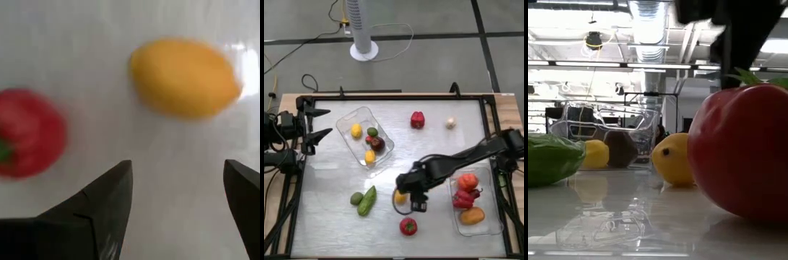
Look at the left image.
Question: Is the arm lined up on the yellow lemon at (184, 78), give or take 1 centimeter?
Answer: No

Question: What lateral offset do the fingertips have to make up to be aligned with the red tomato at (14, 133)? [cm] Round it.
Answer: left: 10

Question: gripper pushed 10 centimeters where it points... still short of the yellow lemon at (184, 78)?
Answer: No

